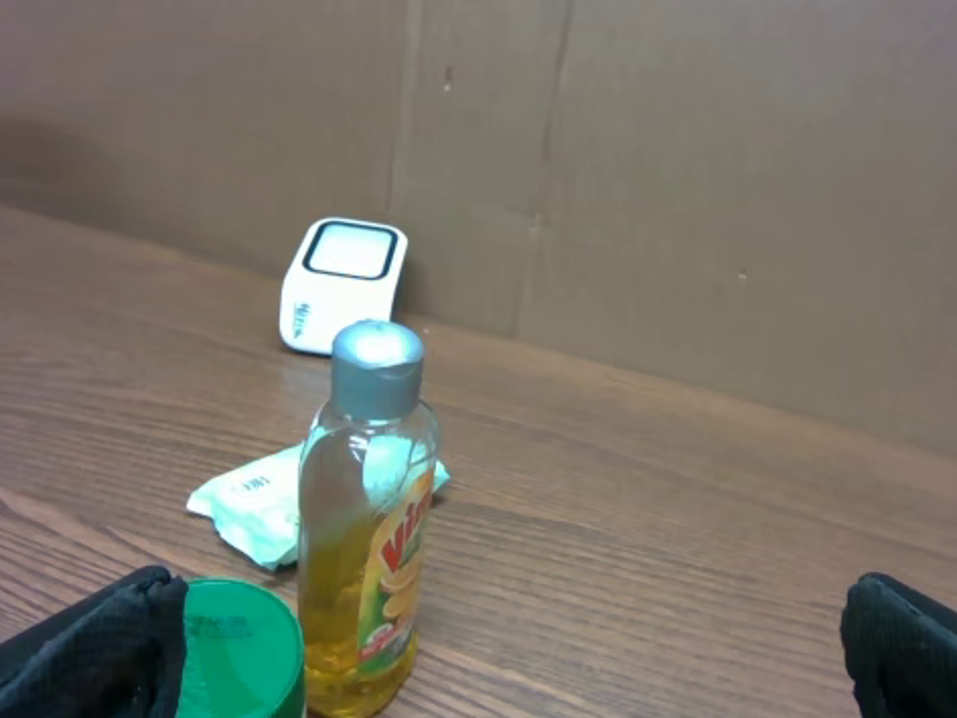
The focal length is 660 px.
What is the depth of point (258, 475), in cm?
36.7
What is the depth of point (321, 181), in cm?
66.2
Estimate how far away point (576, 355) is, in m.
0.65
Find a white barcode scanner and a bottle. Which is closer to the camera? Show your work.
White barcode scanner: pixel (347, 262), depth ≈ 56.4 cm
Bottle: pixel (370, 445), depth ≈ 22.4 cm
Depths: 22.4 < 56.4
Closer to the camera: bottle
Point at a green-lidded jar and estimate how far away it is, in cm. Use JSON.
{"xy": [244, 680], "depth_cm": 18.9}
